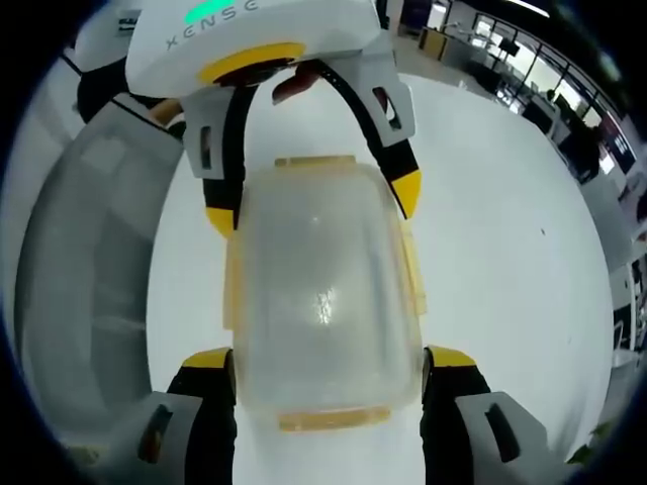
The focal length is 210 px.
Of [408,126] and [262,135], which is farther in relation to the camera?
[262,135]

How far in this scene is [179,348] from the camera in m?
0.160

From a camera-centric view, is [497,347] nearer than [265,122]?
Yes

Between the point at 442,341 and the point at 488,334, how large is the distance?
0.067m

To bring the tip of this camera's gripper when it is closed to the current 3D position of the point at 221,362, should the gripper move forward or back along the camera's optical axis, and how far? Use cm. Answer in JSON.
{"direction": "back", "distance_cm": 4.6}

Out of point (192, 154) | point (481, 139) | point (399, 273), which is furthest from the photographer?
point (481, 139)

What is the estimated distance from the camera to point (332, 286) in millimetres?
157

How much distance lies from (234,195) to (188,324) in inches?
5.62

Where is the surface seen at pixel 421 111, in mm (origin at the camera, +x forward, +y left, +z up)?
(320, -181, 260)

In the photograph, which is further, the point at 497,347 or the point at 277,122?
the point at 277,122

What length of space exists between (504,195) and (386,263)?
277mm

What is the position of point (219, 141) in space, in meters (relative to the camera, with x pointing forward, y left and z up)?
(0.089, 0.054, 0.053)

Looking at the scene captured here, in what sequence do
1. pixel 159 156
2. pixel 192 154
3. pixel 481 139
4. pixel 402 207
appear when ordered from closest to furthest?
1. pixel 192 154
2. pixel 402 207
3. pixel 159 156
4. pixel 481 139

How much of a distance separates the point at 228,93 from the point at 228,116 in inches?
0.51

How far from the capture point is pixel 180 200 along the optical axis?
22.4 centimetres

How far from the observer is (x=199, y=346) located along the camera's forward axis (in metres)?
0.164

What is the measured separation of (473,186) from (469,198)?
0.031m

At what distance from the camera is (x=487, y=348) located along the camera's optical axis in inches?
6.51

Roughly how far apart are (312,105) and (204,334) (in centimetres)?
36.4

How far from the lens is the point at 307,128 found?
0.905 ft

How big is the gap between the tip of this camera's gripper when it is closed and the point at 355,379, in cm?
4.1

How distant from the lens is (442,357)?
8.6 cm

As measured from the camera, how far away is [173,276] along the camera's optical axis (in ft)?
0.616

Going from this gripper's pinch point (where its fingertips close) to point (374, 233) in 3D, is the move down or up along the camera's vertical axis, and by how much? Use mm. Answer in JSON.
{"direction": "up", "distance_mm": 66}

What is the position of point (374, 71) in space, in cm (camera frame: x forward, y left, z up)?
(7.0, -2.2, 7.9)

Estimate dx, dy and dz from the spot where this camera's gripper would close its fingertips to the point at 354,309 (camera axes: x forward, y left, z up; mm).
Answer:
(24, -9, 9)

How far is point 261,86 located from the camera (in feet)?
1.122
